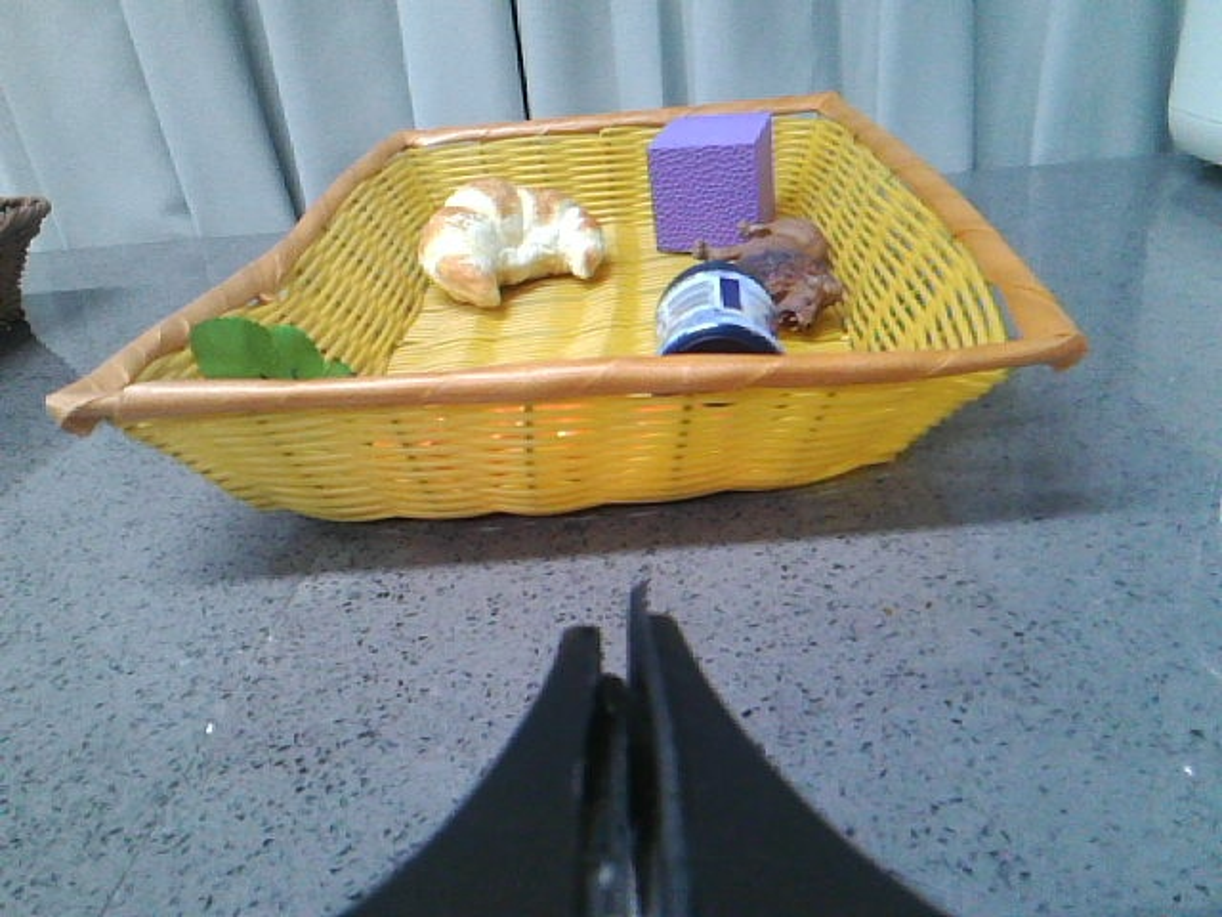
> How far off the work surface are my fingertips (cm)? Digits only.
8.1
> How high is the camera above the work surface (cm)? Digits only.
16.2
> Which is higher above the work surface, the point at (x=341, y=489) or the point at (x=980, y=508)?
point at (x=341, y=489)
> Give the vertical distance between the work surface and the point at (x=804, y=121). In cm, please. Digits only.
6.6
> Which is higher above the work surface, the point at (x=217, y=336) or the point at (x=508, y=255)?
point at (x=217, y=336)
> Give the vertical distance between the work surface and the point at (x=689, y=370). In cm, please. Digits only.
6.4
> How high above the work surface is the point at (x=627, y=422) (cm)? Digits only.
4.7
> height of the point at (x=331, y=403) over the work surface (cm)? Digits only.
6.4
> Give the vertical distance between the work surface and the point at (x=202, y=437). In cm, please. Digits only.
5.3
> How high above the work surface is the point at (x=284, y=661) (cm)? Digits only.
0.0
